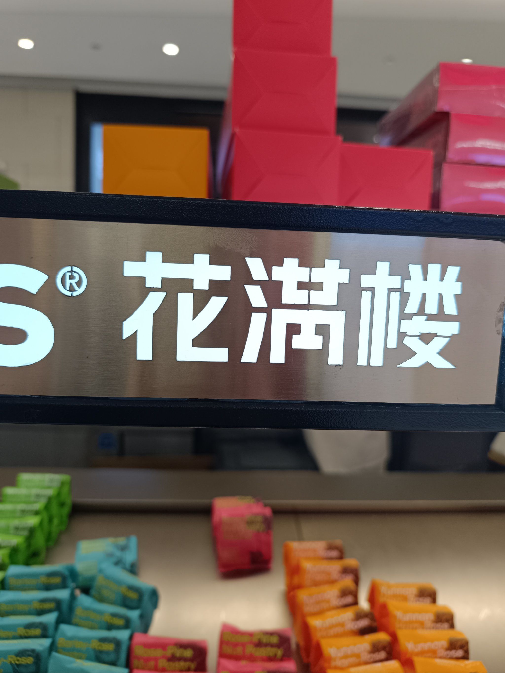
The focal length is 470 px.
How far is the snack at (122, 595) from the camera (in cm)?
58.4
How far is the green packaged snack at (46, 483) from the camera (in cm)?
78.9
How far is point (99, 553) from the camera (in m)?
0.671
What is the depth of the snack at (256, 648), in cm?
51.5
